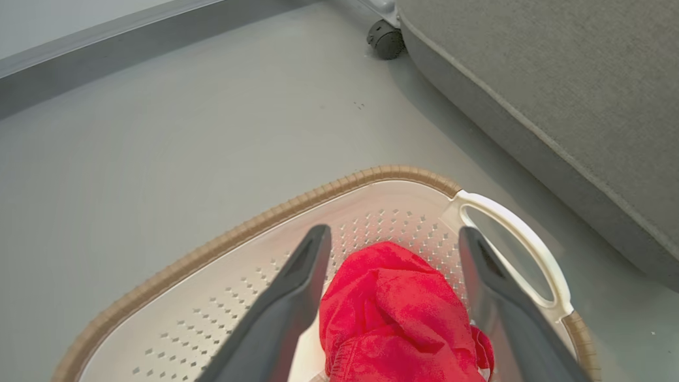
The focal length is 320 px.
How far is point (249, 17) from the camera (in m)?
0.541
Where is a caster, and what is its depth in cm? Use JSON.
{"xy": [385, 39], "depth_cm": 52.1}
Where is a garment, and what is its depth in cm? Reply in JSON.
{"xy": [398, 335], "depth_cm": 27.1}
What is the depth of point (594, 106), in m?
0.286
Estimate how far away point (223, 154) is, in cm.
41.9
